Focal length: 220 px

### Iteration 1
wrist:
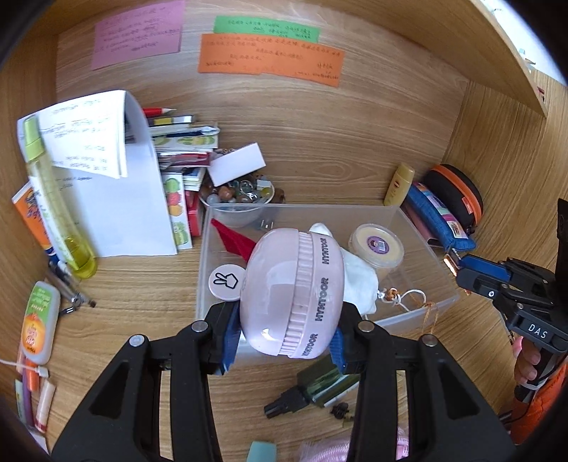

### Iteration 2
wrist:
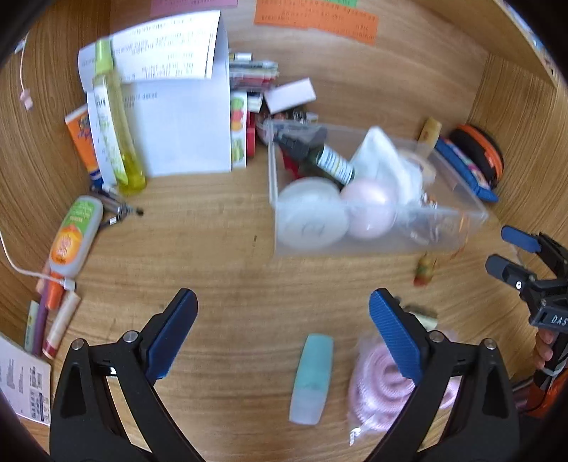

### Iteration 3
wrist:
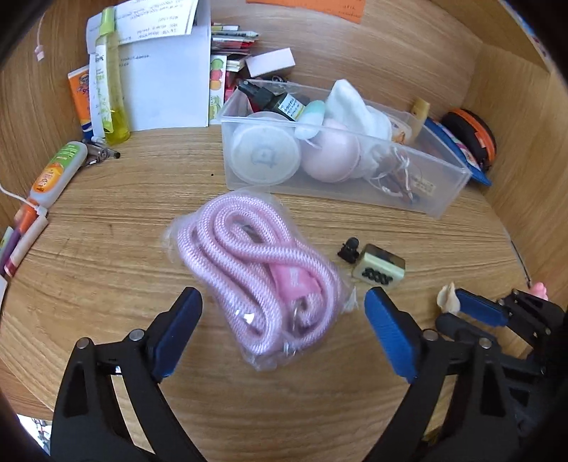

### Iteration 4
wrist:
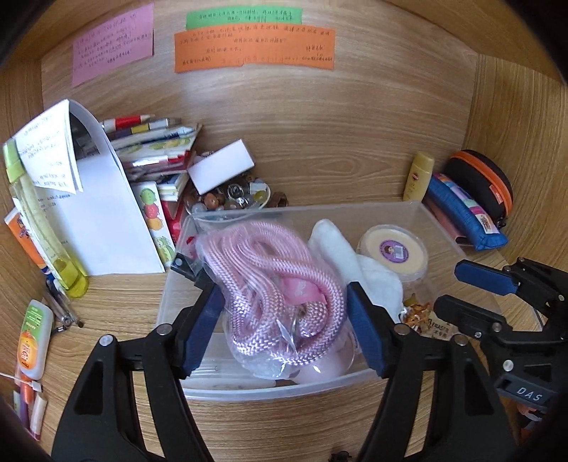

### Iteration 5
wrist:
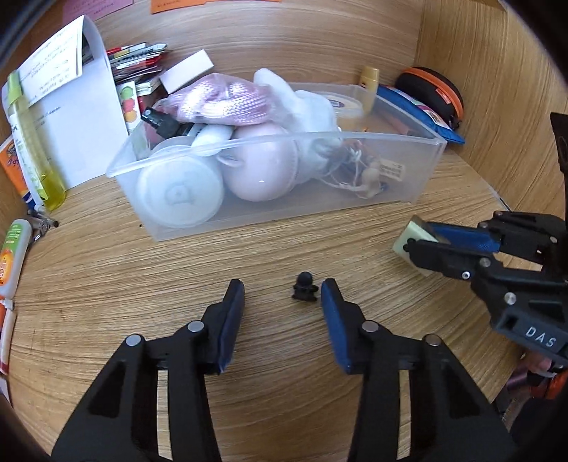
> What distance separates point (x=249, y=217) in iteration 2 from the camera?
24.2cm

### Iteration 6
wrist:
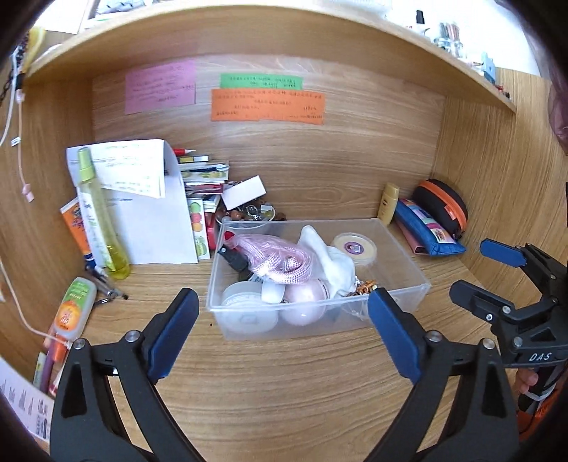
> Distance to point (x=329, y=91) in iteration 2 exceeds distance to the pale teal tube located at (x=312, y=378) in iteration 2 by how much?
20.8cm
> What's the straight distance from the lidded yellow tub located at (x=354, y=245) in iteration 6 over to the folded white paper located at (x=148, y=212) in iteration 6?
31.1cm
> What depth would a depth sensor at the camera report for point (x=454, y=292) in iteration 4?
21.1cm
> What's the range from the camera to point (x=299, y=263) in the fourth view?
12.0cm
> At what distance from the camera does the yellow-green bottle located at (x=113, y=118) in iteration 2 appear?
16.8cm
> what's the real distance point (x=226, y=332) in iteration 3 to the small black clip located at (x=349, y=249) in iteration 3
10.6cm
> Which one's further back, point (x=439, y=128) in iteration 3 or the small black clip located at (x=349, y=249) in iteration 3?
Point (x=439, y=128) in iteration 3
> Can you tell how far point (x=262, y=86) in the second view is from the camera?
23.3cm
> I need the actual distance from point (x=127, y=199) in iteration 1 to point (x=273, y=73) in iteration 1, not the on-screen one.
25.5cm
